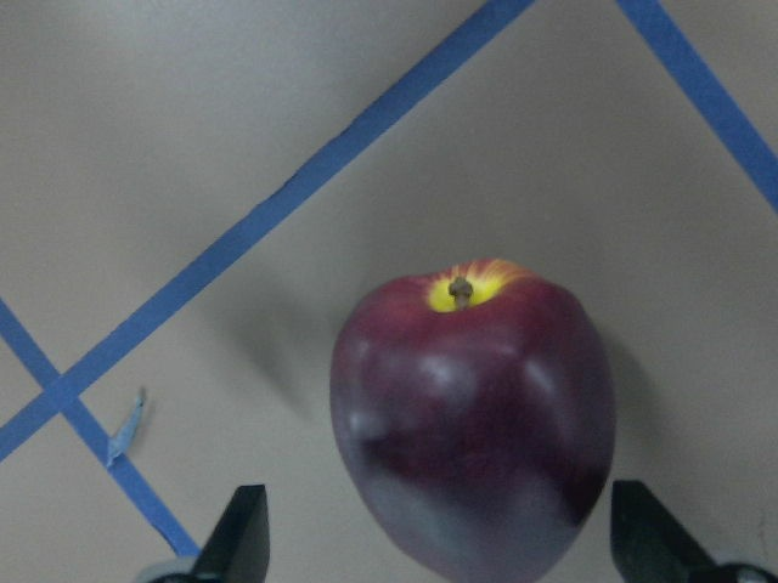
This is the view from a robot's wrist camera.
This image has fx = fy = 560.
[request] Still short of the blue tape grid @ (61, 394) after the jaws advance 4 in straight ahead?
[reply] no
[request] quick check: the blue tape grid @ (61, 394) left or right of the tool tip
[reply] left
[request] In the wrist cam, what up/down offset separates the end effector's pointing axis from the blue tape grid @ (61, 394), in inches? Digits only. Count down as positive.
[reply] -0.6
